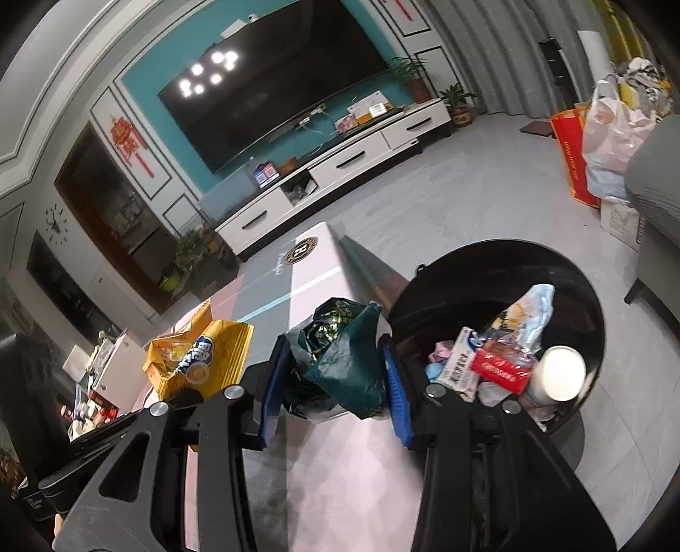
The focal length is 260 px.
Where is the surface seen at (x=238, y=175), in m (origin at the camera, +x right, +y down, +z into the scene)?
(-0.723, -0.741, 1.717)

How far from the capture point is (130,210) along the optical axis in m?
2.342

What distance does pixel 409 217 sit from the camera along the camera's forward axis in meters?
1.241

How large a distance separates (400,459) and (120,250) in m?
3.407

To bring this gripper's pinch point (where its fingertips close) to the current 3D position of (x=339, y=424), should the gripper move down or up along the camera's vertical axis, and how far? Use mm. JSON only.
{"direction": "down", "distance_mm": 101}

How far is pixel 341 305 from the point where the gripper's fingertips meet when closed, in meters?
0.022

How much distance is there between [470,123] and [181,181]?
2574 millimetres

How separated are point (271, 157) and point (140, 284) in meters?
2.147

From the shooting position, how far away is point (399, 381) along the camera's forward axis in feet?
0.274

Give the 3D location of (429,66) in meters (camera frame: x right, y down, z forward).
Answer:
(0.807, -1.835, 1.633)

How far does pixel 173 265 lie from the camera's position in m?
3.030

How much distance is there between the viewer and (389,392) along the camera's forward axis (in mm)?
90

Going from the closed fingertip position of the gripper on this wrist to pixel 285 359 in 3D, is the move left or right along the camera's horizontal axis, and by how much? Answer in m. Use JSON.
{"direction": "left", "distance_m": 0.023}

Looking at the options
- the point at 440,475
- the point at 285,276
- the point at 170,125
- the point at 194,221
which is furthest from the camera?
the point at 194,221

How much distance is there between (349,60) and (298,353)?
7.364 ft

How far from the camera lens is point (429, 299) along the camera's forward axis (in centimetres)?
28.7

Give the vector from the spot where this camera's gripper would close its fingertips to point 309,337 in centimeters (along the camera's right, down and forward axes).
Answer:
(-1.4, -0.9, -1.3)

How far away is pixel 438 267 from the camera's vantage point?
279 mm

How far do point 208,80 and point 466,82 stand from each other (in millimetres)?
2234

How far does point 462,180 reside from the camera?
1226 mm

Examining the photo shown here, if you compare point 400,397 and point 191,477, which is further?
point 191,477

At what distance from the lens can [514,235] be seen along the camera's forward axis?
78.2 centimetres

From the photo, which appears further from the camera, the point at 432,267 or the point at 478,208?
the point at 478,208

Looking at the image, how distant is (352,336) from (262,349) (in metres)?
0.303

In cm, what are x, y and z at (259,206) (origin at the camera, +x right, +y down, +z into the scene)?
(-57.4, -51.8, 182.0)

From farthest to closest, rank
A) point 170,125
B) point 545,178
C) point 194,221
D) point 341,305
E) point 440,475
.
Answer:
point 194,221 → point 170,125 → point 545,178 → point 341,305 → point 440,475

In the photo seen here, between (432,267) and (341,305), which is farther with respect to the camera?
(432,267)
